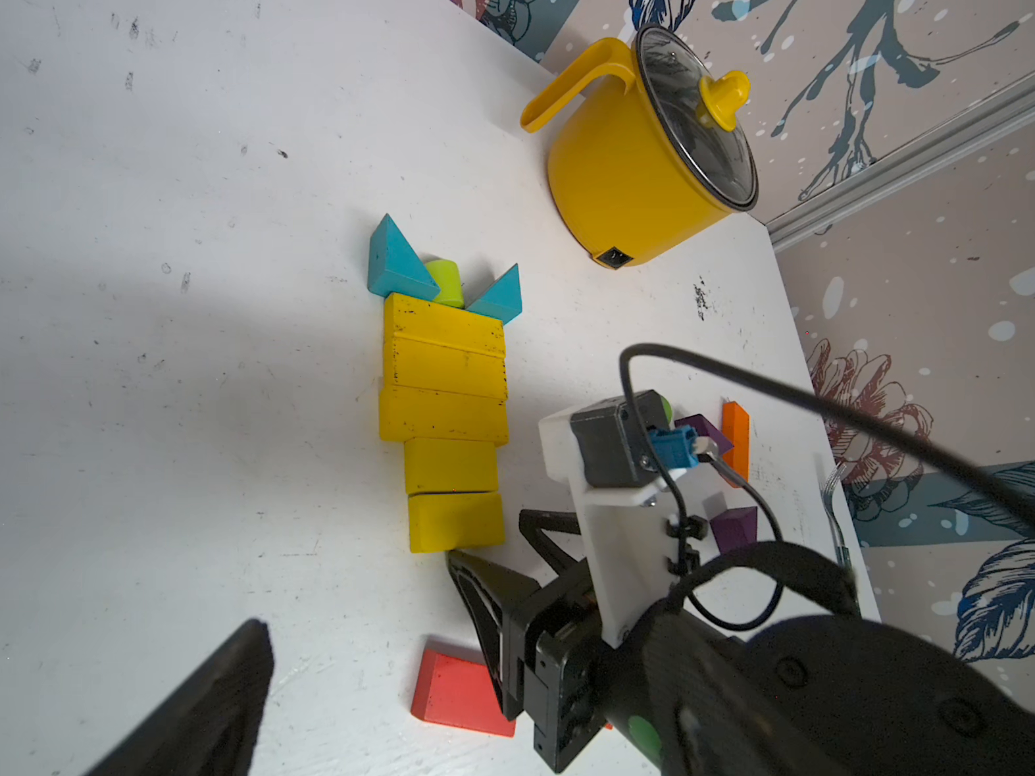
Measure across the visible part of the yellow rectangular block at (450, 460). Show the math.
Real size ~ 3.0 cm
Edge pixels: (450, 440), (452, 491)
Size in the image = sqrt((452 - 450)**2 + (491 - 440)**2) = 51 px
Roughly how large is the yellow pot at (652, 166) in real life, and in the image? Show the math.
Real size ~ 16.8 cm
Edge pixels: (599, 40), (696, 231)
Size in the image = sqrt((696 - 599)**2 + (231 - 40)**2) = 214 px
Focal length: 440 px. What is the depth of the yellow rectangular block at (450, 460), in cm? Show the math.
Depth = focal length * real size / size in the image = 440 * 3.0 / 51 = 25.9 cm
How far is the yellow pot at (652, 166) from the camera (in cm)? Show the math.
Depth = focal length * real size / size in the image = 440 * 16.8 / 214 = 34.5 cm
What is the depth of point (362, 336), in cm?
28.4
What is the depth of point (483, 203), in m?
0.39
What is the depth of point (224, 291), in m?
0.24
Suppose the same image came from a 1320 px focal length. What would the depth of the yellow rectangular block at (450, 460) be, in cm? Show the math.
Depth = focal length * real size / size in the image = 1320 * 3.0 / 51 = 77.6 cm
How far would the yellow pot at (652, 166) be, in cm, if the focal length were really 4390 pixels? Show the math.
Depth = focal length * real size / size in the image = 4390 * 16.8 / 214 = 344.6 cm
